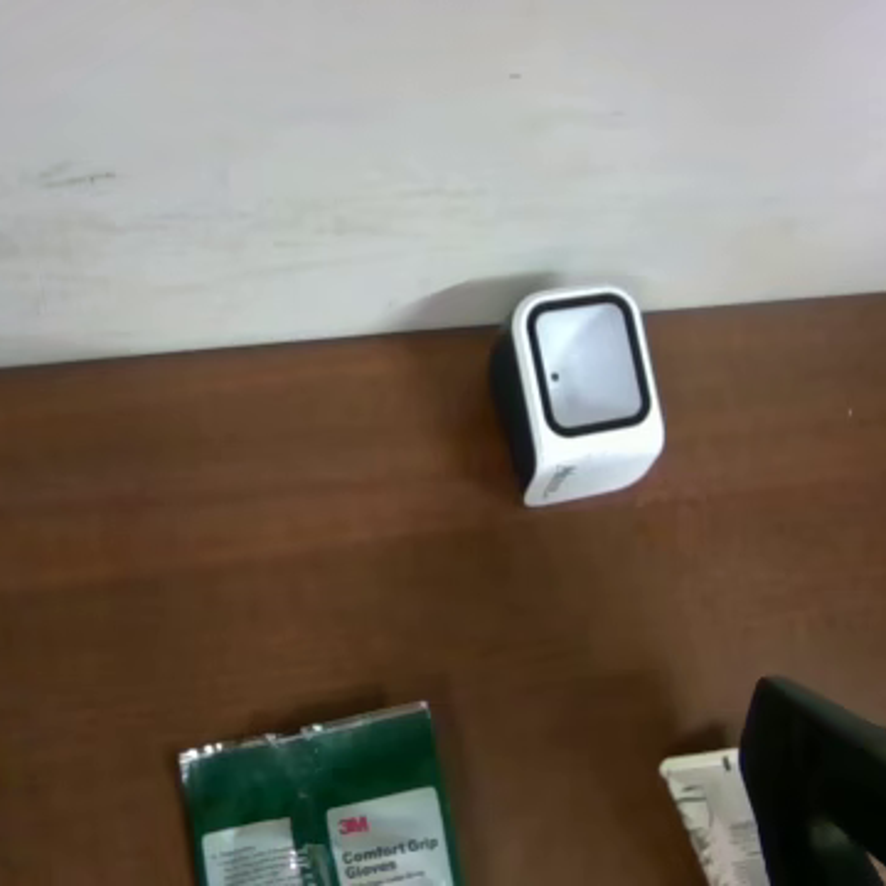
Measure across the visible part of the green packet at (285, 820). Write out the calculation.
Actual size ≈ 14.0 cm
Endpoints: (193, 836), (445, 793)
Size in pixels = √((445 − 193)² + (836 − 793)²) = 256 px
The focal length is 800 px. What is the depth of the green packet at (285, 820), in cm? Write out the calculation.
Distance = focal length × actual size / size in pixels = 800 × 14.0 / 256 = 43.8 cm
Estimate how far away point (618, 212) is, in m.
0.49
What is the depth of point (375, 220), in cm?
45.8
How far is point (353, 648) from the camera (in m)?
0.49
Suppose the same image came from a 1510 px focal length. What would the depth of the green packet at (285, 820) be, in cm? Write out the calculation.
Distance = focal length × actual size / size in pixels = 1510 × 14.0 / 256 = 82.6 cm
